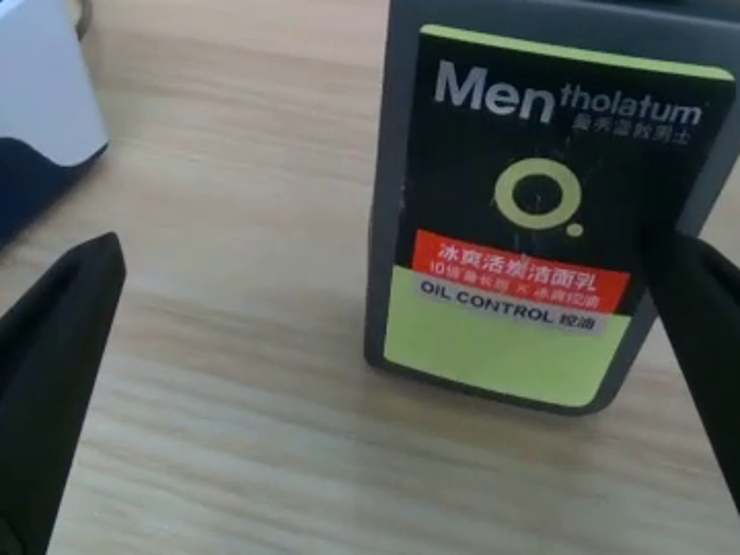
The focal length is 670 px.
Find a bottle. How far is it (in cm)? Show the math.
Pixel: (580, 72)
Opposite edges: (380, 138), (730, 170)
Apparent size = sqrt((730 - 380)**2 + (170 - 138)**2) = 351 px
Real size ~ 6.4 cm
Depth = focal length * real size / apparent size = 670 * 6.4 / 351 = 12.2 cm
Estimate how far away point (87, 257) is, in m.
0.112
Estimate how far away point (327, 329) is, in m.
0.202
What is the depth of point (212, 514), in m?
0.166
